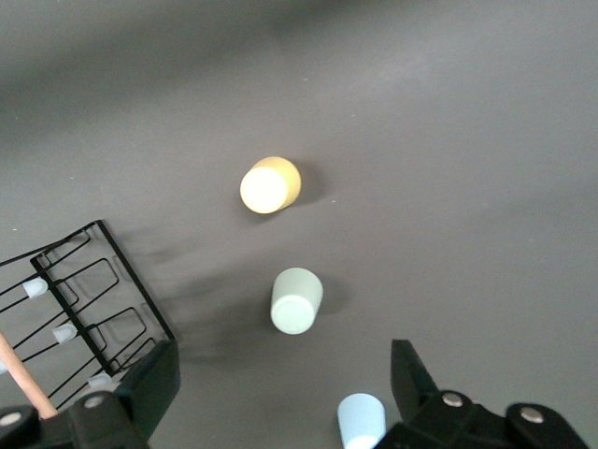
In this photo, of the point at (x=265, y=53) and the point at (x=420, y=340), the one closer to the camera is the point at (x=265, y=53).
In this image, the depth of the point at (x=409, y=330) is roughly fifty-six centimetres.
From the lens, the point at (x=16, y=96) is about fifty-two centimetres away.
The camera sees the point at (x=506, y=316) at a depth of fifty-five centimetres.
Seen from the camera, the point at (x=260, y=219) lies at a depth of fifty-four centimetres.
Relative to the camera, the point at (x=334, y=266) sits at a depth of fifty-five centimetres.
